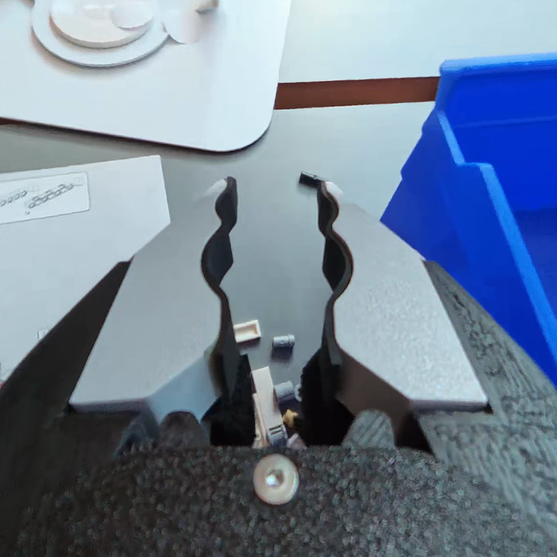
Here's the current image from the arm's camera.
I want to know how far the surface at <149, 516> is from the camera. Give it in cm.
The surface at <149, 516> sits about 5.1 centimeters away.
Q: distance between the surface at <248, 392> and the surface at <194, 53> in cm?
Straight line: 19.8 centimeters.
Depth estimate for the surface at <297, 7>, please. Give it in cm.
It's 23.3 centimeters away.
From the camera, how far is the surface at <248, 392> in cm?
17.3 centimeters or so.
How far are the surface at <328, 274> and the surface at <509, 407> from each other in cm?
approx 5.8 centimeters
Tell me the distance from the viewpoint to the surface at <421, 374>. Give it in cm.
Depth: 7.0 centimeters.
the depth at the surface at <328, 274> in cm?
About 11.3 centimeters from the camera.
